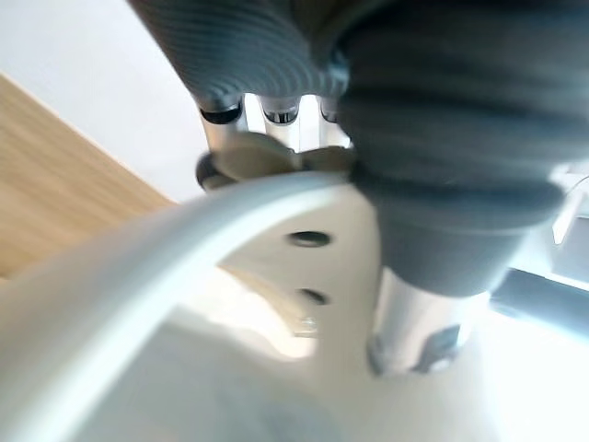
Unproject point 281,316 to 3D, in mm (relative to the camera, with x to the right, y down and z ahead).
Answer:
(-14, 59, 186)

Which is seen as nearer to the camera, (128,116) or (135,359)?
(135,359)

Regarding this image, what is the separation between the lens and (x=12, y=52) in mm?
135

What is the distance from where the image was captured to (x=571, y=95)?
0.045 meters

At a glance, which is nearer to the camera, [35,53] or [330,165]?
[330,165]

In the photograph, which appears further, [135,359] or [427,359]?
[135,359]

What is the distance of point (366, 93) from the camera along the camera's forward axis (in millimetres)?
54

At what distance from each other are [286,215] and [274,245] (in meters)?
0.028

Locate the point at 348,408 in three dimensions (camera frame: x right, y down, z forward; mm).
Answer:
(26, 102, 156)

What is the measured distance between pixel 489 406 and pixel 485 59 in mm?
122

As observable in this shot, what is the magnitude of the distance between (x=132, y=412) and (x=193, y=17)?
13.2 cm

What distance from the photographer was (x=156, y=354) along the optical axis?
5.05 inches

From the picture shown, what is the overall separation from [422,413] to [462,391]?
0.024m

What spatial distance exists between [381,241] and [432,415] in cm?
9.6

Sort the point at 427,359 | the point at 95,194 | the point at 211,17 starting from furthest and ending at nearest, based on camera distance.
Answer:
the point at 95,194 → the point at 427,359 → the point at 211,17

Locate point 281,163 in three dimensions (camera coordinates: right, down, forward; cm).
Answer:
(-0.7, -2.0, 8.6)

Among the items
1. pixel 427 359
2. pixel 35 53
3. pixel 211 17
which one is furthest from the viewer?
pixel 35 53

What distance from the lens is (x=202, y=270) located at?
63 millimetres

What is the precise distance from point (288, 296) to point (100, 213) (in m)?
0.081

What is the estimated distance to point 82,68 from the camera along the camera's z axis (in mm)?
154

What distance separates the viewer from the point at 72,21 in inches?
5.72

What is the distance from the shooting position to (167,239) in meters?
0.062

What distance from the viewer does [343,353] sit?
13.5cm
